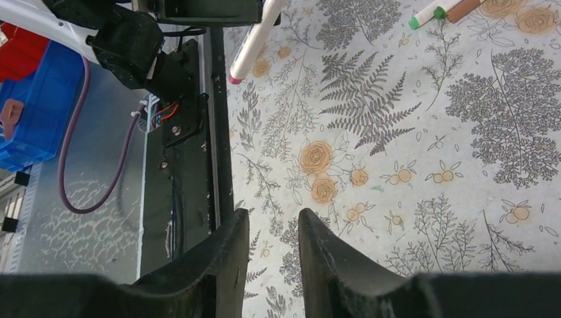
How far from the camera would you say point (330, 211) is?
346mm

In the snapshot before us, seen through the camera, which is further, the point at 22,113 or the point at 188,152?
the point at 22,113

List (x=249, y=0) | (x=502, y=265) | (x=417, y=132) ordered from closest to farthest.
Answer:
(x=249, y=0), (x=502, y=265), (x=417, y=132)

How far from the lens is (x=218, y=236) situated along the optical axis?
104mm

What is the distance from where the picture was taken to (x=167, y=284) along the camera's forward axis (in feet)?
0.223

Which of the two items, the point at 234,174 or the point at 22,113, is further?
the point at 22,113

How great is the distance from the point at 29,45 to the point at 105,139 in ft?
1.031

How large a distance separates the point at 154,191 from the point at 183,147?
7.7 cm

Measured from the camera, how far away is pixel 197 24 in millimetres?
251

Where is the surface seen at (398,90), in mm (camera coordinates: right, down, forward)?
(122, -71, 362)

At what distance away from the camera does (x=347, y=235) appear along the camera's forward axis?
327mm

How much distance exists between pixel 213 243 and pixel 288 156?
30.3 centimetres

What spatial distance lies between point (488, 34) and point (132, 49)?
1.315 feet

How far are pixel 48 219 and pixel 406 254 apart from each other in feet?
2.094

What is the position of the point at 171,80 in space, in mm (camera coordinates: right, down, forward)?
(-162, -116, 511)

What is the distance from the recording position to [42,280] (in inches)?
1.29

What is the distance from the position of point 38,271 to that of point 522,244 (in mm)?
697

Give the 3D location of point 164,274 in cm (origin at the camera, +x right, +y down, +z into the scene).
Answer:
(-2.6, 2.6, 7.6)

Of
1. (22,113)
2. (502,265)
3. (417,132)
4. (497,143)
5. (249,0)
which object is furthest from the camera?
(22,113)

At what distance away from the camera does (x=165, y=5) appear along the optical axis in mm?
246

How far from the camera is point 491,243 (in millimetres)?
266

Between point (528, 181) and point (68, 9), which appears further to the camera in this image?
point (68, 9)

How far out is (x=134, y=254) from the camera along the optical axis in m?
0.465
